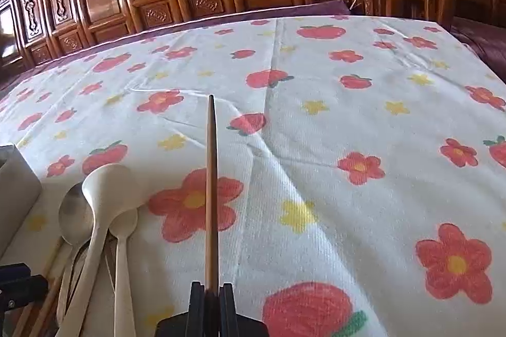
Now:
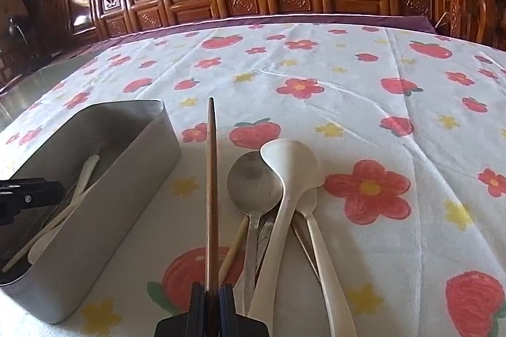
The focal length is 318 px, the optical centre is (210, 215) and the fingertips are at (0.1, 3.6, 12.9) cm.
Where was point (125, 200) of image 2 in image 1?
out of view
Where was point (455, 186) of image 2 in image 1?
[301, 181]
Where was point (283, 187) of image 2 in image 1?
[94, 215]
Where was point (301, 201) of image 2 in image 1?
[116, 226]
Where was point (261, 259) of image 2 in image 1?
[73, 289]
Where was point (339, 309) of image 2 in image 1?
out of view
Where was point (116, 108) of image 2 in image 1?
out of view
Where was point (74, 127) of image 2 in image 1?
out of view
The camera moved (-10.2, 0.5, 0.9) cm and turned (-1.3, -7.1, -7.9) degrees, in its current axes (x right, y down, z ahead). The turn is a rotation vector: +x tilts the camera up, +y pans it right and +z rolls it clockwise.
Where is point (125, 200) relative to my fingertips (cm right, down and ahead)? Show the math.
In image 1: out of view, so can't triangulate
Depth ≈ 23.6 cm
Right of the camera ≈ -6.5 cm
Down from the camera ≈ -1.2 cm
Offset = (right, down, depth) - fingertips = (-6.5, -1.2, 23.6) - (0.1, 3.6, 12.9) = (-6.6, -4.8, 10.7) cm
Between the fingers? no
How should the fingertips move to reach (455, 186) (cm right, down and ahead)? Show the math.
In image 1: (301, 181)
Lens distortion: too large to triangulate
Depth ≈ 19.7 cm
Right of the camera ≈ 19.5 cm
Down from the camera ≈ -2.4 cm
Offset = (right, down, depth) - fingertips = (19.5, -2.4, 19.7) - (0.1, 3.6, 12.9) = (19.4, -6.0, 6.8) cm
Between the fingers? no
